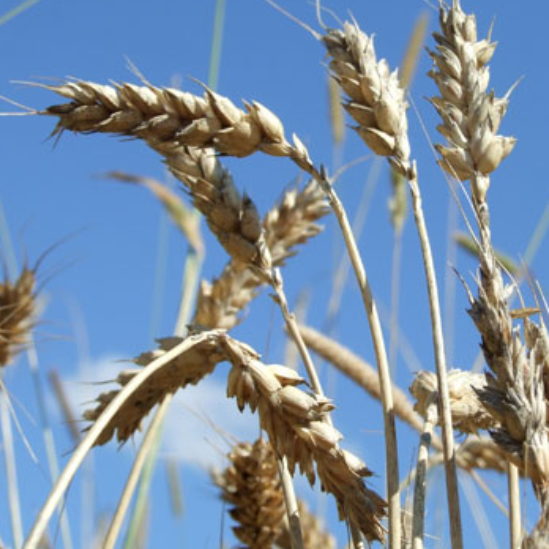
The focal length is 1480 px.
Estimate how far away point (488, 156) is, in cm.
38.0
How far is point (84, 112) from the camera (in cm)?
39.8
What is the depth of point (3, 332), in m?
0.517
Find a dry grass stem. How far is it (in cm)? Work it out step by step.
Pixel: (358, 371)
Edge pixels: (300, 325), (420, 422)
Span in pixels = sqrt((420 - 300)^2 + (422 - 325)^2) = 154 px
Real span ≈ 5.6 cm
Distance = focal length * real span / span in pixels = 1480 * 5.6 / 154 = 53.8 cm
